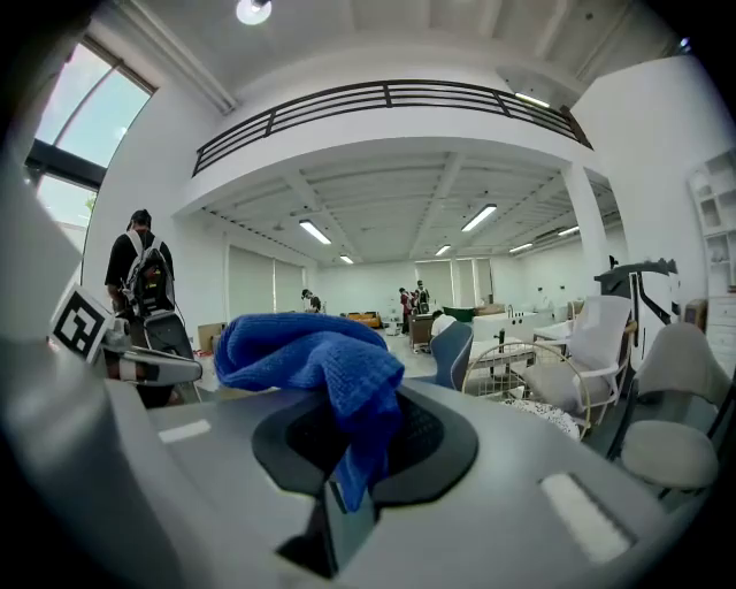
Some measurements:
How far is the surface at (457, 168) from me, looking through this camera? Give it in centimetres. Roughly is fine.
~168 cm

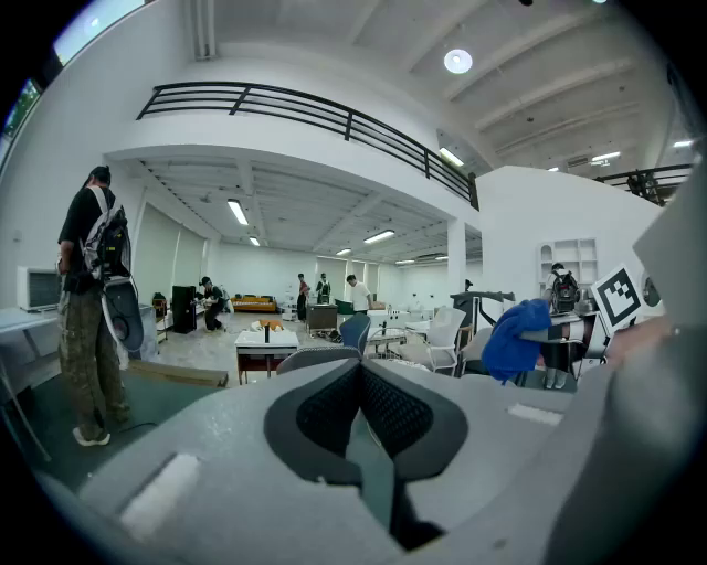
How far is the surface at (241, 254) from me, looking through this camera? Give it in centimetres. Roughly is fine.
~517 cm

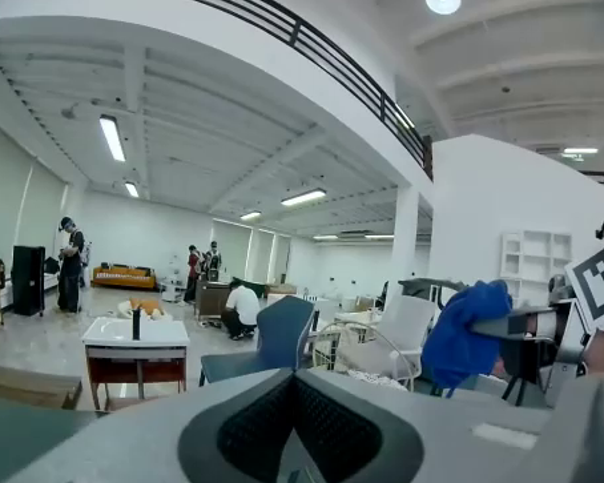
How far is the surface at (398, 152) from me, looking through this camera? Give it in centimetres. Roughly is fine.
~243 cm

